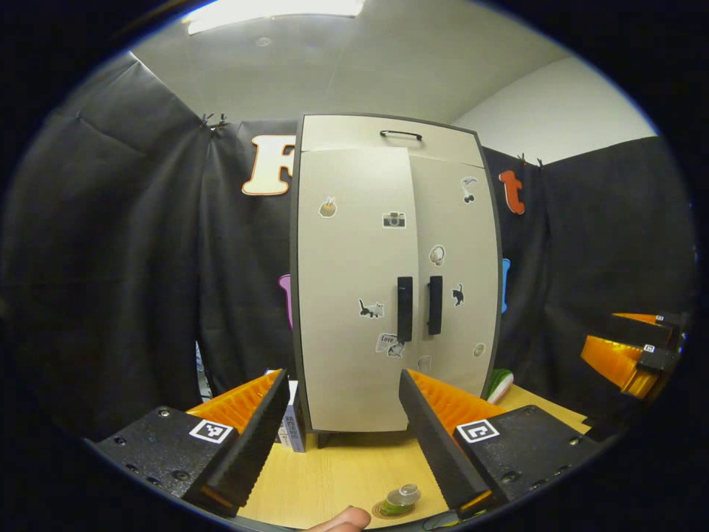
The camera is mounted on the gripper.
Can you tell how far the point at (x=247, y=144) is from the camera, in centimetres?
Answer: 76.7 cm
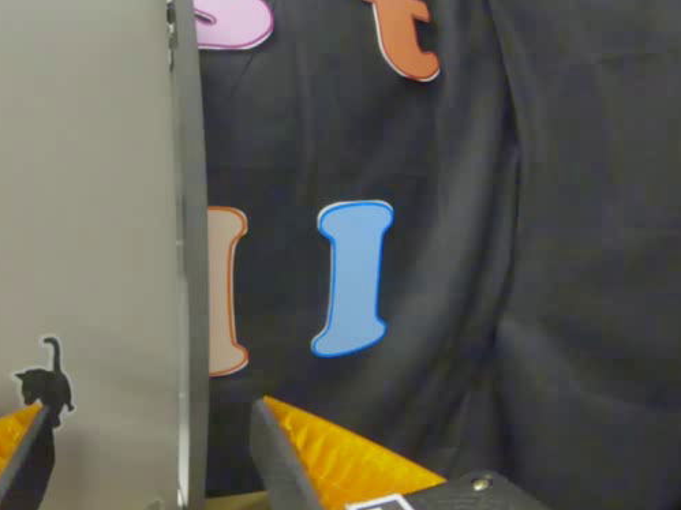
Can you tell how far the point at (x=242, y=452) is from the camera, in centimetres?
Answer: 75.7 cm
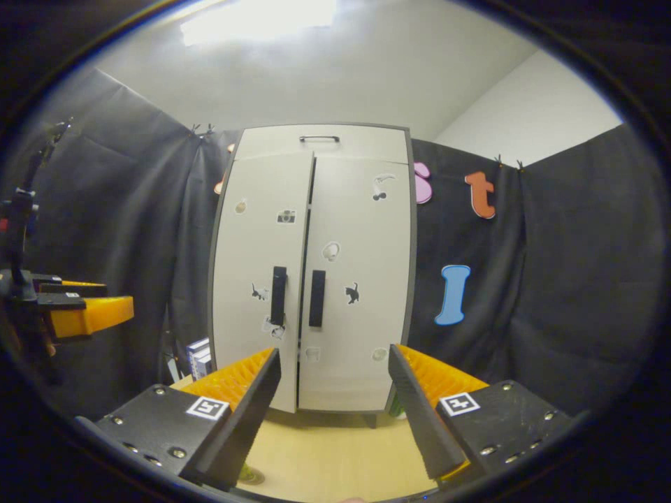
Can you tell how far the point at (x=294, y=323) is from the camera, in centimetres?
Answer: 48.8 cm
